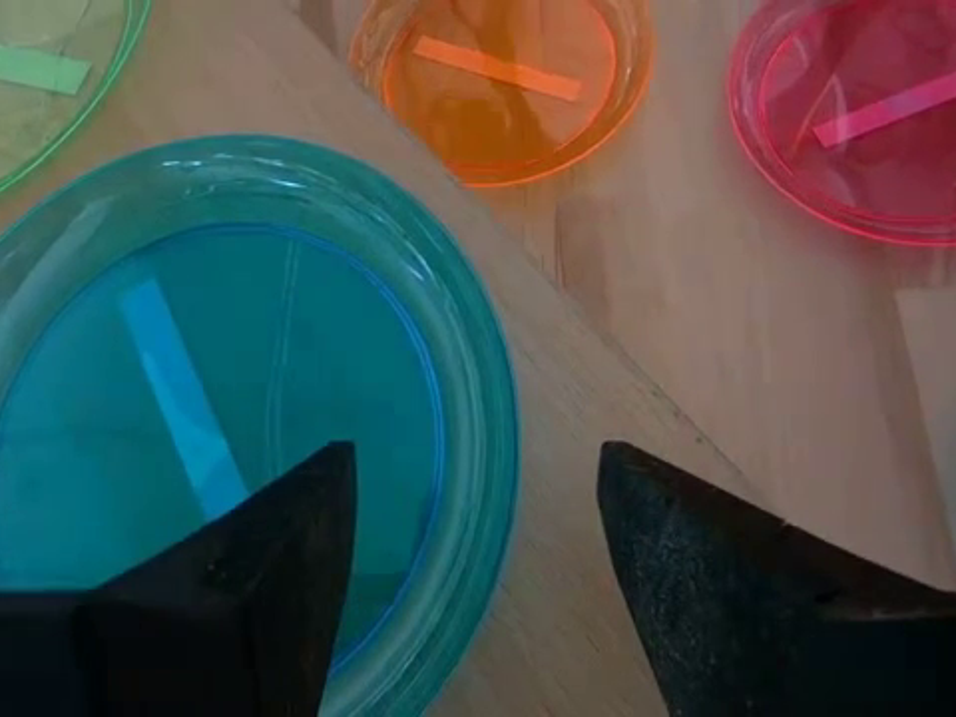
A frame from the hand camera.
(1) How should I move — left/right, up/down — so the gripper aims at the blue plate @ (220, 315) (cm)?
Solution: left: 6.4 centimeters, up: 1.1 centimeters
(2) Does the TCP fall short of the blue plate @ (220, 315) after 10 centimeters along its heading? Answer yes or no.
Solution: no
